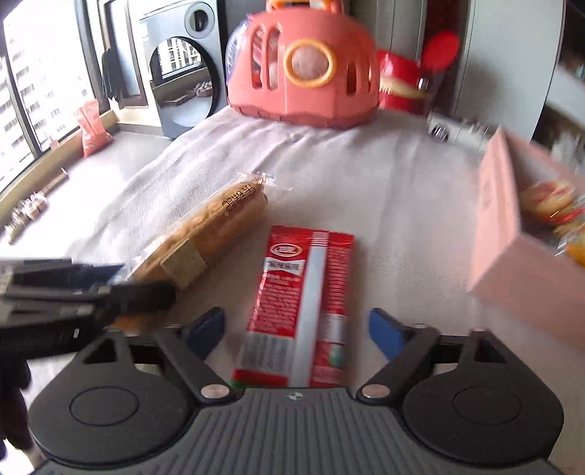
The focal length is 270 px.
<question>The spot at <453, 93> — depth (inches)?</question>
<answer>It's 39.5 in away.</answer>
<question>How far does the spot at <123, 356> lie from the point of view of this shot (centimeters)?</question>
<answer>Looks like 6.6 cm.</answer>
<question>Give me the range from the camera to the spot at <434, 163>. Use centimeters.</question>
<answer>That's 27.7 cm.</answer>
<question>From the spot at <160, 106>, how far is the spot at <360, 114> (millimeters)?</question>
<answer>approx 1520 mm</answer>
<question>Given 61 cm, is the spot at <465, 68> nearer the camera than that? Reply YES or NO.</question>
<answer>NO</answer>
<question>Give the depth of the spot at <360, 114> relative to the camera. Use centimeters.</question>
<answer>Depth: 30.3 cm.</answer>
